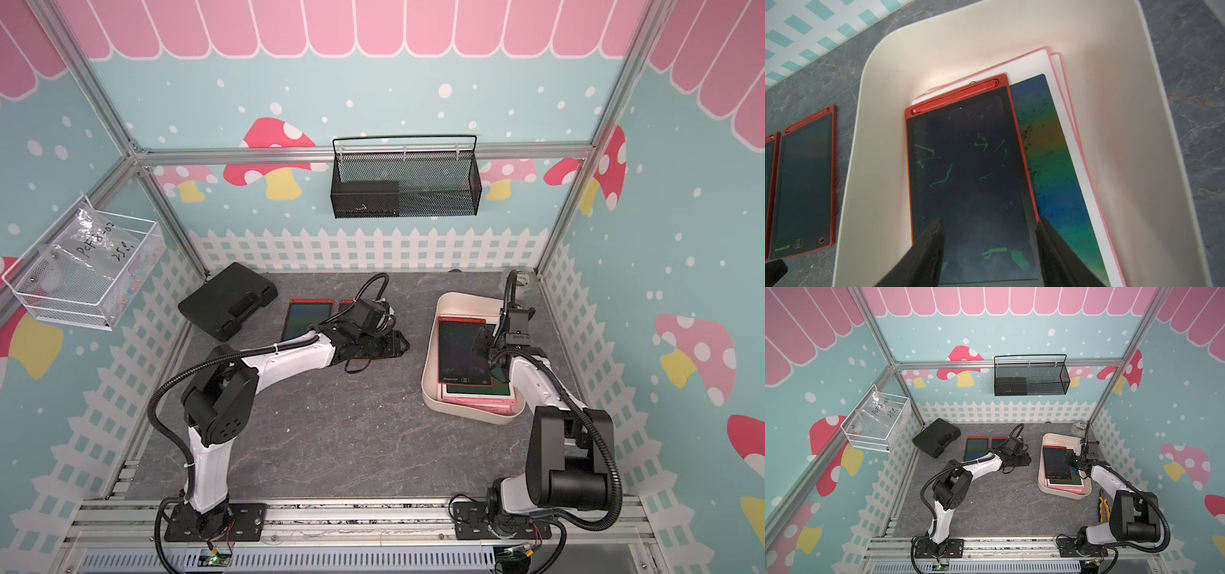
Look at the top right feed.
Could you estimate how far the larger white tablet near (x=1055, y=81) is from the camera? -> 17.5 cm
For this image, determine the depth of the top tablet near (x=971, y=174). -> 17.7 cm
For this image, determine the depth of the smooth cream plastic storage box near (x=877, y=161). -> 17.7 cm
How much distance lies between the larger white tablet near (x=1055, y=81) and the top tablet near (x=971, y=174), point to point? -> 13.1 cm
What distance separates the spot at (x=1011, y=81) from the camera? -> 18.8 cm
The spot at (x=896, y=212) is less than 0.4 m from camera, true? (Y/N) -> Y
